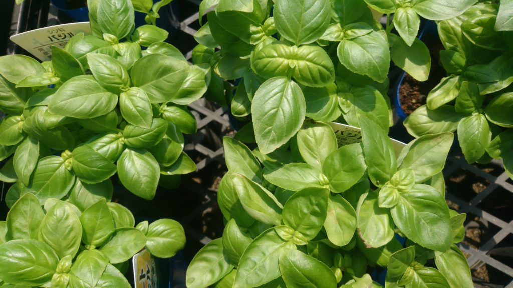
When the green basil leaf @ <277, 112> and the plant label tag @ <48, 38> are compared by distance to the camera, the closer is the green basil leaf.
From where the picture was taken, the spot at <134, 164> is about 39.2 cm away.
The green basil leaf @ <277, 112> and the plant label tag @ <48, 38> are 21.7 cm apart.
